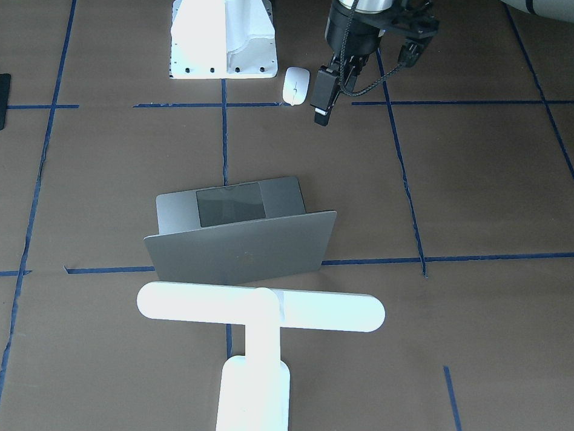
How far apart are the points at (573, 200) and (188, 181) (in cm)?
85.6
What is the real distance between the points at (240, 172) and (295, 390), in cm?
45.6
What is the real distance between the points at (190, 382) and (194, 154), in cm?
47.3
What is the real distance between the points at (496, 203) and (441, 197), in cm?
12.2
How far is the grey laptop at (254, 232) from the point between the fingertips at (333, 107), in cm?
23.2
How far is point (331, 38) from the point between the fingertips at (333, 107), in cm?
12.9
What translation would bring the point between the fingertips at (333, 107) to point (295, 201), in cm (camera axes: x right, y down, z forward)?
-3.7, 14.0, 23.0
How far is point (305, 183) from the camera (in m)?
0.920
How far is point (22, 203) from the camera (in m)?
0.874
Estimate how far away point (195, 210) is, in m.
0.876
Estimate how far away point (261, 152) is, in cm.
94.7
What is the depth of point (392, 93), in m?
1.032
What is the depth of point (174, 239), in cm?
64.5
